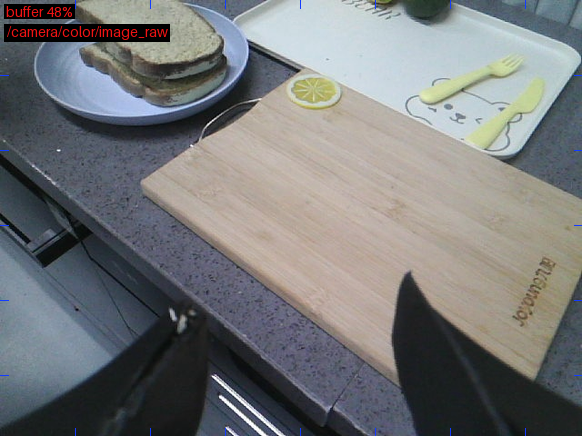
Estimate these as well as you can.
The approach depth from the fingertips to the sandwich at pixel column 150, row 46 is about 0.375 m.
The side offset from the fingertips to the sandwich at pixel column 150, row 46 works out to 0.142 m left.
